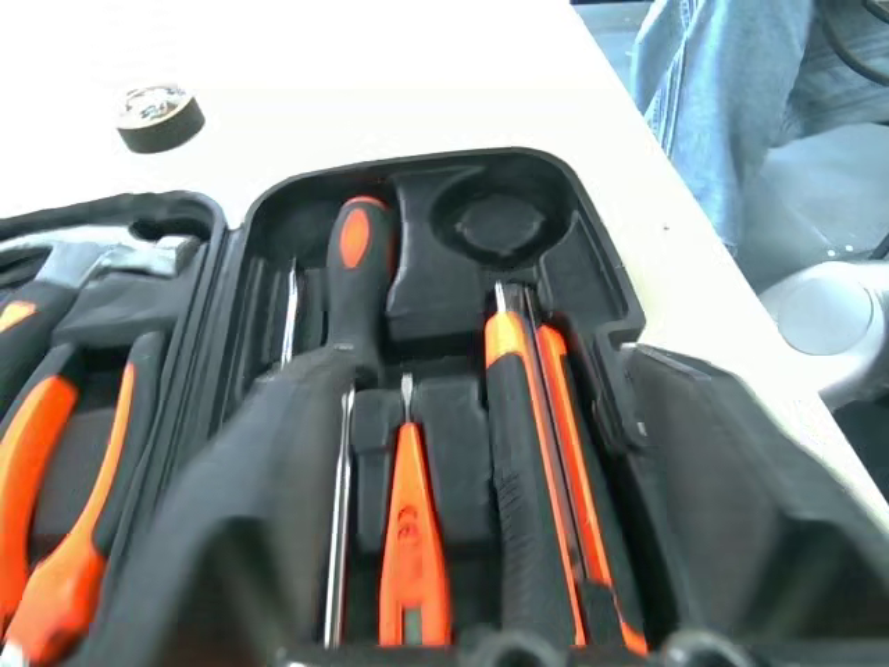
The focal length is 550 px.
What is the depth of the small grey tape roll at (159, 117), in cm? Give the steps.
Actual span ≈ 4.7 cm
Edge pixels: (116, 125), (200, 111)
Span in the image = sqrt((200 - 116)^2 + (125 - 111)^2) = 85 px
Depth = focal length * actual span / span in the image = 550 * 4.7 / 85 = 30.4 cm
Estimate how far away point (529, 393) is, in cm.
16.4
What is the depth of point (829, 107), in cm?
83.4
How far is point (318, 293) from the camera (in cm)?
21.0
